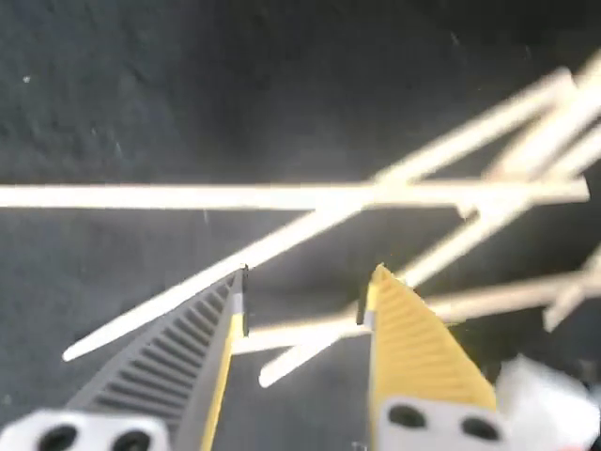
how far away is the spot at pixel (177, 206) from the camera in this shot
A. 14 centimetres
B. 6 centimetres
A. 14 centimetres
how far away is the spot at pixel (232, 38) from the camera in this shot
A. 12 centimetres
B. 23 centimetres
A. 12 centimetres
how far away is the spot at pixel (339, 303) from the camera in this shot
A. 17 centimetres
B. 10 centimetres
A. 17 centimetres
how far away is the spot at pixel (546, 319) from the camera in this shot
A. 18 centimetres
B. 8 centimetres
A. 18 centimetres
how far away is the spot at pixel (582, 266) from the camera in this shot
A. 10 centimetres
B. 17 centimetres
B. 17 centimetres
how far away is the spot at pixel (386, 21) from the camera in this shot
A. 12 centimetres
B. 22 centimetres
A. 12 centimetres
Is distance camera to the spot at pixel (339, 434) smaller than 10 centimetres?
A. No
B. Yes
A. No
Estimate how far the spot at pixel (582, 266) lies from the spot at pixel (177, 206) in the physical scene.
A. 33 centimetres
B. 16 centimetres
B. 16 centimetres
